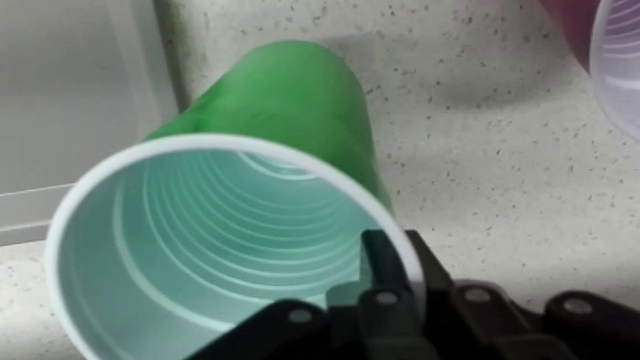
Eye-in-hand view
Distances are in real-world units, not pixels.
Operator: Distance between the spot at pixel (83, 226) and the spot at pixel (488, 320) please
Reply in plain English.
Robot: approx 10 cm
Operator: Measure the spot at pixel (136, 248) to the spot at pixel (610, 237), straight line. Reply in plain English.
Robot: Looks like 31 cm.
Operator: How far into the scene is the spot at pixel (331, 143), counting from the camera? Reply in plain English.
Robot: It's 15 cm away.
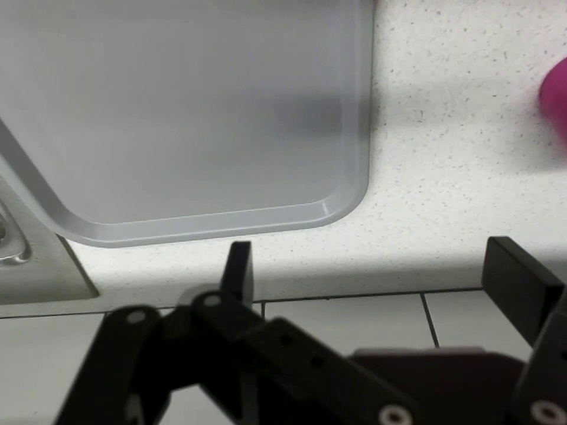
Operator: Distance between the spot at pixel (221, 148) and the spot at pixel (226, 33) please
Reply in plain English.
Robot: approx 10 cm
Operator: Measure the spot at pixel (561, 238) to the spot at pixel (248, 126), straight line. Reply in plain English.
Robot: Looks like 37 cm.
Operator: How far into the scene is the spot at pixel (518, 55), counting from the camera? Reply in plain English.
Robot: It's 31 cm away.
